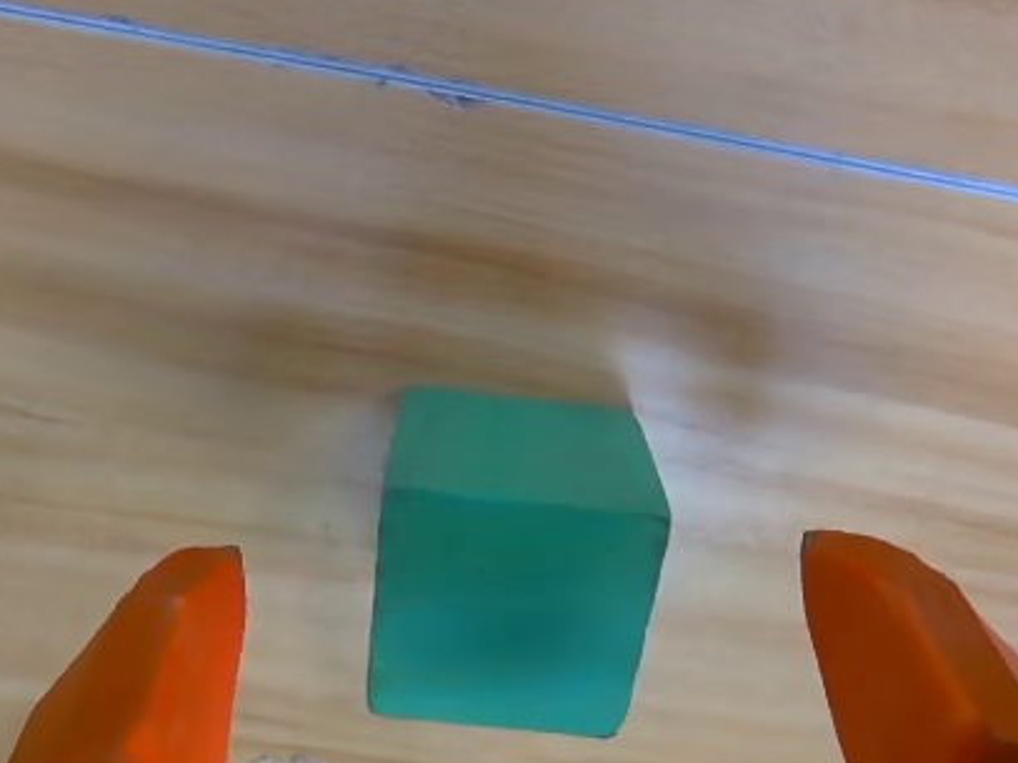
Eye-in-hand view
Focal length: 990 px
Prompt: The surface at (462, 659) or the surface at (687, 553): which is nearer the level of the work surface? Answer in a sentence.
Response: It's the surface at (687, 553).

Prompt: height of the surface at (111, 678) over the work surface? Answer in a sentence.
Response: It's 7.5 cm up.

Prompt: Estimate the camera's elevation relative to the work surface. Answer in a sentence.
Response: It's 16.0 cm up.

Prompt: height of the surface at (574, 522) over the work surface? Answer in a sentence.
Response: Its height is 3.9 cm.

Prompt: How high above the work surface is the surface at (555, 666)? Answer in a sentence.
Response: It's 4.1 cm up.

